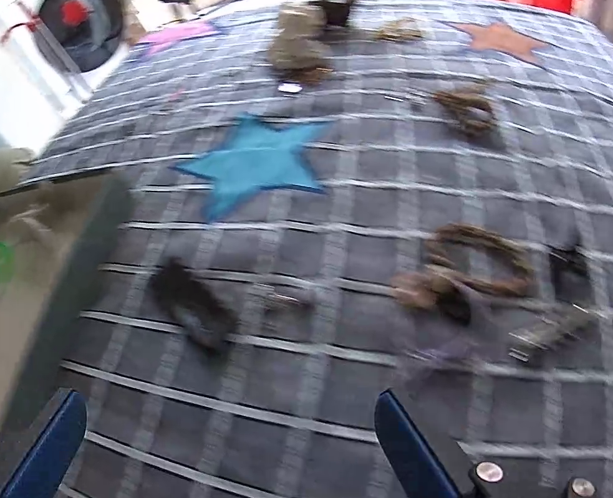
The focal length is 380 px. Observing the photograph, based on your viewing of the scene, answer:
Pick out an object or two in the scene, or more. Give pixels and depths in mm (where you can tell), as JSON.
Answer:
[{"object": "dark bracelet", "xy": [191, 309]}, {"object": "blue star", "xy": [257, 162], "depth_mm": 291}, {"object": "checked cloth", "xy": [301, 424], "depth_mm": 172}, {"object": "beige pouch", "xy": [297, 37], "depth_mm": 347}]

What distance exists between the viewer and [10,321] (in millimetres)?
240

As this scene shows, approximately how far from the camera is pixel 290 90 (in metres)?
0.347

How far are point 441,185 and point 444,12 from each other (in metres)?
0.349

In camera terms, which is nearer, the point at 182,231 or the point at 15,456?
the point at 15,456

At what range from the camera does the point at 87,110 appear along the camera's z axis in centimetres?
44.5

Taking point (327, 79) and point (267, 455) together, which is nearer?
point (267, 455)

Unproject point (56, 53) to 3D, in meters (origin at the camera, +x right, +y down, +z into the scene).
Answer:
(-0.803, -0.711, 0.987)

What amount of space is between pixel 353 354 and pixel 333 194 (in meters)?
0.111

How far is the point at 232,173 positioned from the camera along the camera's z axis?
0.947 ft

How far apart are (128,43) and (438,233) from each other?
2169 millimetres

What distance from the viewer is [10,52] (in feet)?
2.789

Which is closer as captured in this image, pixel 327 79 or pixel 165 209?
pixel 165 209

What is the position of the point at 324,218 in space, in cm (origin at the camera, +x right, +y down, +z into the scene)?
(1.2, -1.9, 24.6)

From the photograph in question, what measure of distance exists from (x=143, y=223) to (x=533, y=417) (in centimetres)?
28.9

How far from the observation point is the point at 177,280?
0.761 feet

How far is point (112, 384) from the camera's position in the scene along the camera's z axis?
0.655 feet

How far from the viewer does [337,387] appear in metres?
0.181
